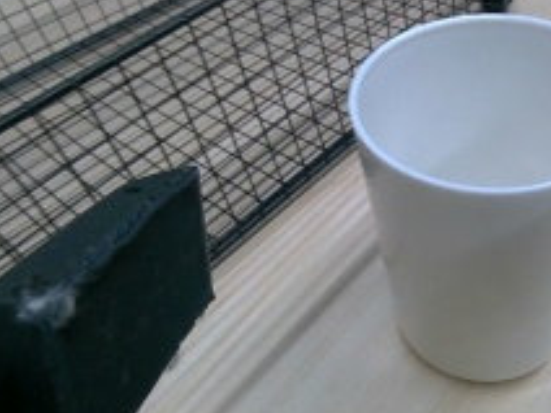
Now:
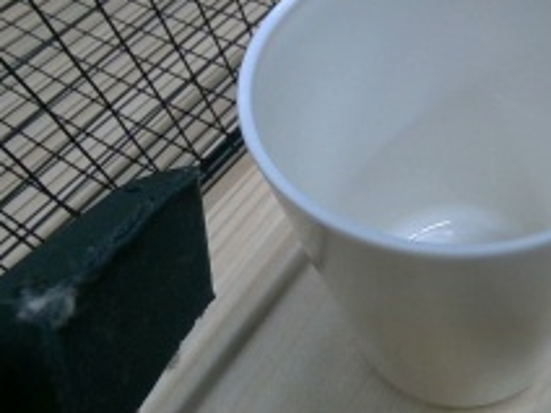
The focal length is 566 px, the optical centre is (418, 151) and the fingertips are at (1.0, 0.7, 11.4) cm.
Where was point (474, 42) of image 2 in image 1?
[501, 93]
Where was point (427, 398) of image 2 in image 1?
[452, 372]
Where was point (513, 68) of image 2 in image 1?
[529, 114]
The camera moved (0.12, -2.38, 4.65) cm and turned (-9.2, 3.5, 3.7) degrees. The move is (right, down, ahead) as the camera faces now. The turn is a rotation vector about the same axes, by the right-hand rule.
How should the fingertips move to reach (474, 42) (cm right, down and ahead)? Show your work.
Same point in image 1: (501, 93)
Lens distortion: small
Without the rotation = (501, 93) rotated by (9.2, -3.5, -3.7) degrees = (461, -5)
Shift in y = -5 − 42 = -47 px
Pixels from centre = -5 − 151 = -156 px
Depth = (focal length × move down − pixels from centre × move ahead) ÷ shift = (566 × (-2.38) − (-156) × 4.65) ÷ (-47) = (-1347.08 − (-725.4)) ÷ (-47) = -621.68 ÷ (-47) = 13.2 cm
Right of the camera = (x − centre x) × depth ÷ focal length = (474 − 418) × 13.2 ÷ 566 = 1.3 cm
Down from the camera = (y − centre y) × depth ÷ focal length = (42 − 151) × 13.2 ÷ 566 = -2.5 cm
From the fingertips = (right, down, depth) − fingertips = (1.3, -2.5, 13.2) − (1.0, 0.7, 11.4) = (0.3, -3.2, 1.8) cm
Between the fingers? no
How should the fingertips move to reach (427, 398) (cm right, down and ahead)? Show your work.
Same point in image 1: (452, 372)
Lens distortion: small
Without the rotation = (452, 372) rotated by (9.2, -3.5, -3.7) degrees = (427, 271)
Shift in y = 271 − 398 = -127 px
Pixels from centre = 271 − 151 = 120 px
Depth = (focal length × move down − pixels from centre × move ahead) ÷ shift = (566 × (-2.38) − 120 × 4.65) ÷ (-127) = (-1347.08 − 558) ÷ (-127) = -1905.08 ÷ (-127) = 15.0 cm
Right of the camera = (x − centre x) × depth ÷ focal length = (427 − 418) × 15.0 ÷ 566 = 0.2 cm
Down from the camera = (y − centre y) × depth ÷ focal length = (398 − 151) × 15.0 ÷ 566 = 6.5 cm
From the fingertips = (right, down, depth) − fingertips = (0.2, 6.5, 15.0) − (1.0, 0.7, 11.4) = (-0.8, 5.8, 3.6) cm
Between the fingers? no
